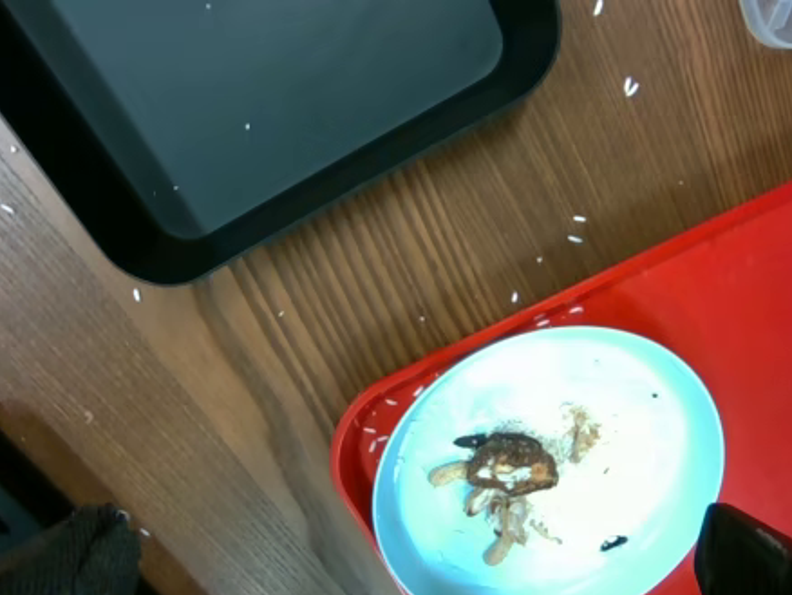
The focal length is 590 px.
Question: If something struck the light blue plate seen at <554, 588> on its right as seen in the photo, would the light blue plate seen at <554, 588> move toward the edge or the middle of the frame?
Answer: The middle.

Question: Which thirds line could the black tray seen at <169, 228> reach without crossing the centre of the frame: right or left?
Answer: Left.

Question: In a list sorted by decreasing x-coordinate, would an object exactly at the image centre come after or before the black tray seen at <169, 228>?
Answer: Before.

